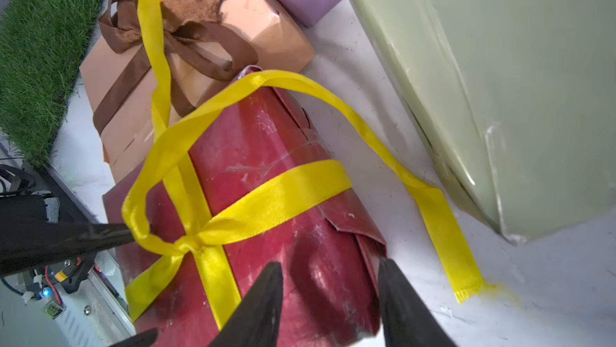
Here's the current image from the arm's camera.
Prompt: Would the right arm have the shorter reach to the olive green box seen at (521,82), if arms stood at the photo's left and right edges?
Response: yes

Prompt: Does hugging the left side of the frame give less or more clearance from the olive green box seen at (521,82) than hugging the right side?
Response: more

